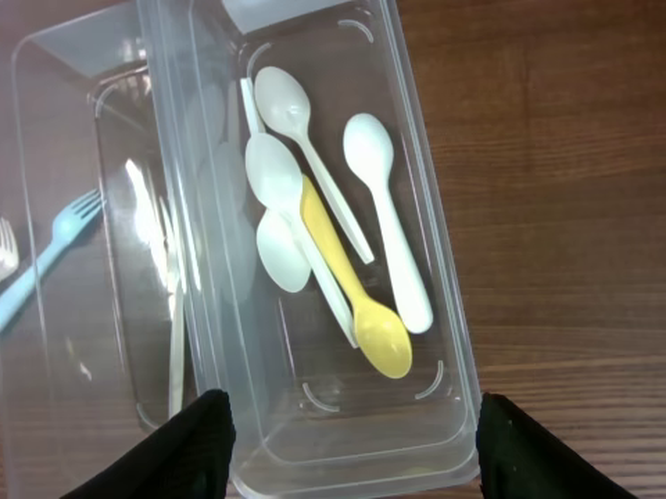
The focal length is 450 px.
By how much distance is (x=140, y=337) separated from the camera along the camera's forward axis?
35.4cm

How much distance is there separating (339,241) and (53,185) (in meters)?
0.25

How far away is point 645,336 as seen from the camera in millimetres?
277

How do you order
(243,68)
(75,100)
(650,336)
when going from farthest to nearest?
(75,100) > (243,68) > (650,336)

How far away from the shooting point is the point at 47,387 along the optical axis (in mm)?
370

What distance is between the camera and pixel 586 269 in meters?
0.29

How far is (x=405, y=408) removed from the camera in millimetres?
307

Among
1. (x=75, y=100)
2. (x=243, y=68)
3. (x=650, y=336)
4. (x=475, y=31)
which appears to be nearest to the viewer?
(x=650, y=336)

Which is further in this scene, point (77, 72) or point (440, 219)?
point (77, 72)

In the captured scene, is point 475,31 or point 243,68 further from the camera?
point 243,68

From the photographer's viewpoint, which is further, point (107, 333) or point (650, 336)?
point (107, 333)

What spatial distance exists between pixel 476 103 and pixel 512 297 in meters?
0.14

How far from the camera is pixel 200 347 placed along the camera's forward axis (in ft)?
1.13

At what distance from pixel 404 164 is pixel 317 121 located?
74 mm

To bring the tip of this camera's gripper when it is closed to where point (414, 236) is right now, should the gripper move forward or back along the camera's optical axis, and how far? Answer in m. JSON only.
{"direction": "forward", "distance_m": 0.219}

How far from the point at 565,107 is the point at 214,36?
263 mm

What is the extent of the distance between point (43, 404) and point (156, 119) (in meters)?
0.24

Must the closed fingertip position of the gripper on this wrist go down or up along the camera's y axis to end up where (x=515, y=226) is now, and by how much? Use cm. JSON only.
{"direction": "up", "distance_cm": 5.0}

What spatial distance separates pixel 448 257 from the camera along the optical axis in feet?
1.01

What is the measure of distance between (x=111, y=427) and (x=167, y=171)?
20.3 cm

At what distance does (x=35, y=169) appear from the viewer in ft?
1.27

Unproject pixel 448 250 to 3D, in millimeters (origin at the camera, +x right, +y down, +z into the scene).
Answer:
(80, 0, 308)

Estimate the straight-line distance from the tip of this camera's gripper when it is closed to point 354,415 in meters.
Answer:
0.23

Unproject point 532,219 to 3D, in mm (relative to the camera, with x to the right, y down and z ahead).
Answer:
(135, -20, 298)

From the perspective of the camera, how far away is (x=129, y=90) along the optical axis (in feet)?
1.23

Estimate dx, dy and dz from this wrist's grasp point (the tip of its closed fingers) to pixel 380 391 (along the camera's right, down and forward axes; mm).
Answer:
(29, 64, 217)

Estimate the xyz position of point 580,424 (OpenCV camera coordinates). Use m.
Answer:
(0.160, 0.113, 0.282)
